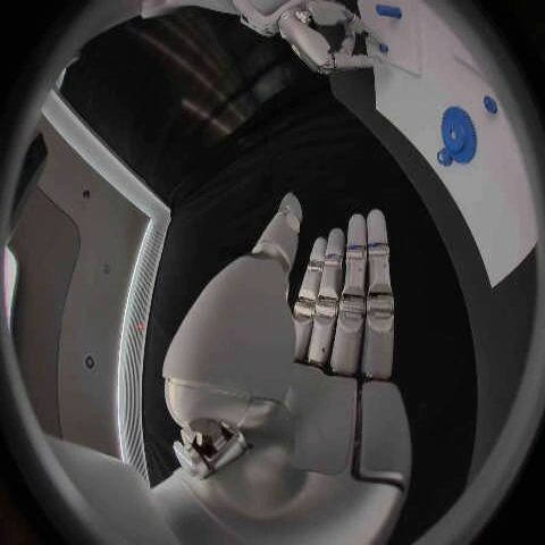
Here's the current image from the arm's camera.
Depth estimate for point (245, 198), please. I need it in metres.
1.046 m
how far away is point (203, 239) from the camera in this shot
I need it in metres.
1.167 m
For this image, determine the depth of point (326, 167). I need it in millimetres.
788 mm
